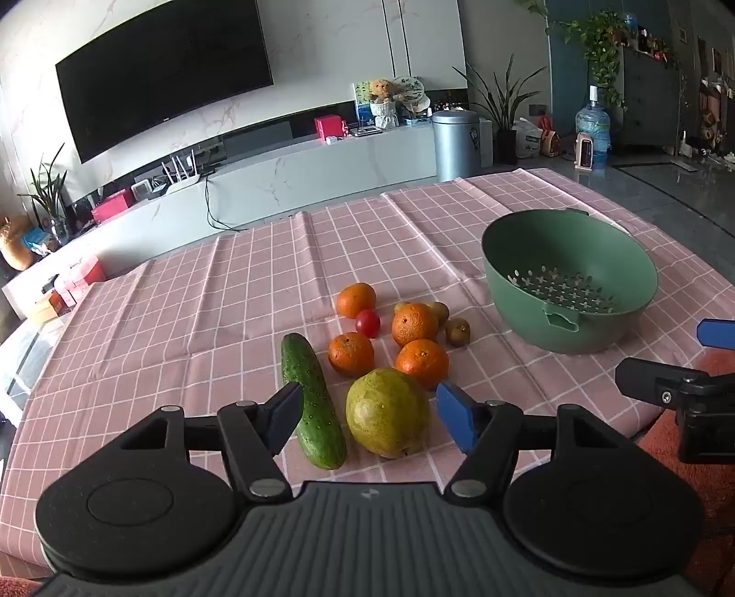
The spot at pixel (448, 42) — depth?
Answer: 1.60 metres.
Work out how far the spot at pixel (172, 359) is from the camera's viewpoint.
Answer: It's roughly 0.38 metres from the lens.
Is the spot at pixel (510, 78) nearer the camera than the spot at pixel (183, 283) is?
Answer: nope
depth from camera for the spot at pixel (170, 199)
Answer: Depth: 1.51 metres.
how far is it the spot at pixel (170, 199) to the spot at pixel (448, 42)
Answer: I get 1.87 metres.
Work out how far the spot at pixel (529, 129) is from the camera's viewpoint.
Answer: Maybe 1.89 metres.
